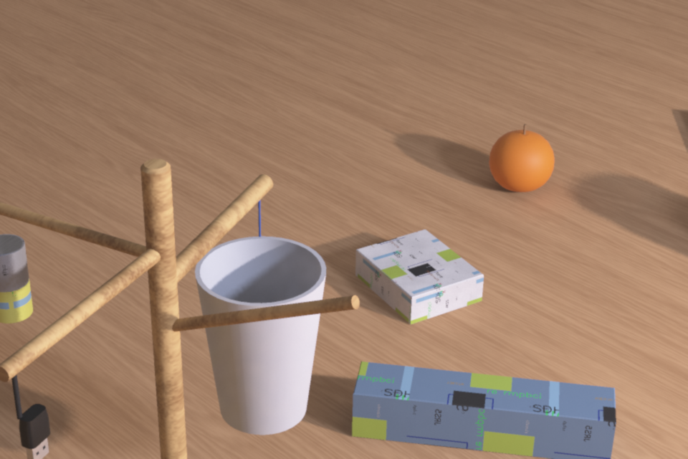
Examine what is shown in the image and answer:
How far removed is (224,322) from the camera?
73.2 cm

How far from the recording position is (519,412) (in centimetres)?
91.9

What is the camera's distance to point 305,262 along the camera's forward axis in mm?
833

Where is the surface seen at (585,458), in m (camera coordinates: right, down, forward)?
(0.173, 0.164, 0.930)

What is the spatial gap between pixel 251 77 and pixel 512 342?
23.07 inches

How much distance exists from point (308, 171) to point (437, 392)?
43.1 centimetres

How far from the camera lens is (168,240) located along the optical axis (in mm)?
725

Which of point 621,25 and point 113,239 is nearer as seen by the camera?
point 113,239

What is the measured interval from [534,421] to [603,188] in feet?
1.413

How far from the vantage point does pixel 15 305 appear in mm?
806

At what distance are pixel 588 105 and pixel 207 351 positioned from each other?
0.619m

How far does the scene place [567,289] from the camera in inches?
44.56

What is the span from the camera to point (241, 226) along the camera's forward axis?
3.990 feet

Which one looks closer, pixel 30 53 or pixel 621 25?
pixel 30 53

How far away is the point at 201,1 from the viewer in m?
1.733

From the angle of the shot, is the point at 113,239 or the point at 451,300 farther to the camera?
the point at 451,300

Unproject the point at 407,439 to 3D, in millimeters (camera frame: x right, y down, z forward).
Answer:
(46, 153, 946)
